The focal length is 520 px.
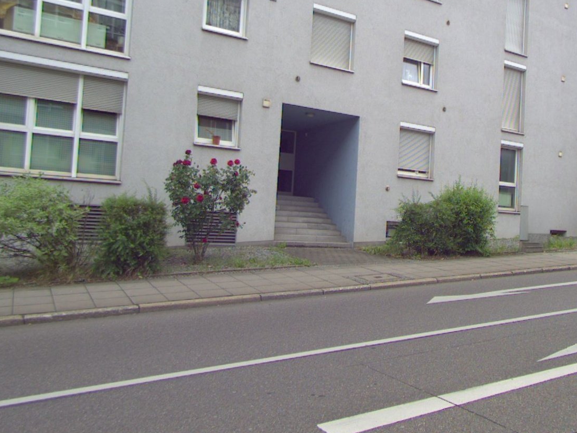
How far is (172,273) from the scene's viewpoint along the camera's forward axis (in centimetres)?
982

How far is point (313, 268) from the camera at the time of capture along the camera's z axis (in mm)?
10394

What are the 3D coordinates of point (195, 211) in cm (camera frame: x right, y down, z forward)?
(-194, -11, 1112)

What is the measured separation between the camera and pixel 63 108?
11.7m

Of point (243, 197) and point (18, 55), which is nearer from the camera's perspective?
point (18, 55)

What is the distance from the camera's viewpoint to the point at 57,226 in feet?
30.2

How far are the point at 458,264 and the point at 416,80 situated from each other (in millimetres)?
6869

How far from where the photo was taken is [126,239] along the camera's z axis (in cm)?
960

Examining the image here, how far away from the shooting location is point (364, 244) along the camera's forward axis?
14366mm

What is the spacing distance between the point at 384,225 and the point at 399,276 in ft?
19.6

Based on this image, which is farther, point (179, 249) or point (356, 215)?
point (356, 215)

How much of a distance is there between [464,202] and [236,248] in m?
5.86

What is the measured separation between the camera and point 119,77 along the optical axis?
39.3ft

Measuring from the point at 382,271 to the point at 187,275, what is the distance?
377cm

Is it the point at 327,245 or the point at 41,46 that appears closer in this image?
the point at 41,46

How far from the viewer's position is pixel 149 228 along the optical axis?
32.0 ft

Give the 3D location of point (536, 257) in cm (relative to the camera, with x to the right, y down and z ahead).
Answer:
(615, 99, 1240)

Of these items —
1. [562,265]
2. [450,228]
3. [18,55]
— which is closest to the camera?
[18,55]

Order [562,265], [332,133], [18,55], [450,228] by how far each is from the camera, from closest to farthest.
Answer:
[18,55], [562,265], [450,228], [332,133]

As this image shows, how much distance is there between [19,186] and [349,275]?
5.90m

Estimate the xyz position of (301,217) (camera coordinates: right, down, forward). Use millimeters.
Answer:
(420, 21, 15540)

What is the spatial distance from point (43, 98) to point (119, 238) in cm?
424

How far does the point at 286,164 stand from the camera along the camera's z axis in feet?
60.1
